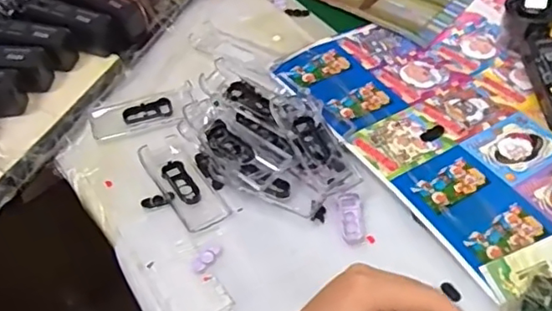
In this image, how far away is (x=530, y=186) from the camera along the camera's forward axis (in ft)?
1.75

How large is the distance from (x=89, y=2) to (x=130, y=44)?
62mm

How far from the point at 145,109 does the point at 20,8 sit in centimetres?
20.7

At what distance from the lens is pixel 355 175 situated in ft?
1.76

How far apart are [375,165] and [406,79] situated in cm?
14.1

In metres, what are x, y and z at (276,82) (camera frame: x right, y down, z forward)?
(0.000, -0.077, 0.618)

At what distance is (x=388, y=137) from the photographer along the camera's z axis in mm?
570

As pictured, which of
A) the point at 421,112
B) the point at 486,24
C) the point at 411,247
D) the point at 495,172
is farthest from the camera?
the point at 486,24

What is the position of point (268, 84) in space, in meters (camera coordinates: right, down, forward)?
(-0.008, -0.074, 0.610)

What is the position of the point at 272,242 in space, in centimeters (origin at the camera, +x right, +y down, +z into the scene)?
(-0.3, 7.5, 51.0)

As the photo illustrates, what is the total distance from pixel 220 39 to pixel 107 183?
22.0 cm

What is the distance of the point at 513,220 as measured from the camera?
1.658 feet

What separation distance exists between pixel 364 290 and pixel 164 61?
413 millimetres

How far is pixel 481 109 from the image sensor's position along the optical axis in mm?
605

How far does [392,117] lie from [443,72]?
0.10 metres

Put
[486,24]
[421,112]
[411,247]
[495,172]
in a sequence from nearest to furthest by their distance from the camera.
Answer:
[411,247], [495,172], [421,112], [486,24]

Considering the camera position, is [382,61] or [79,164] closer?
[79,164]

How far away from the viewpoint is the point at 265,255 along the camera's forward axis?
1.651 feet

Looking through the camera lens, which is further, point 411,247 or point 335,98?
point 335,98

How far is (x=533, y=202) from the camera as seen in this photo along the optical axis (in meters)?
0.53

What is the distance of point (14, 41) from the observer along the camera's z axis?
622mm

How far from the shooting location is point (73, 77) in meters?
0.64

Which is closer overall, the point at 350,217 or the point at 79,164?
the point at 350,217
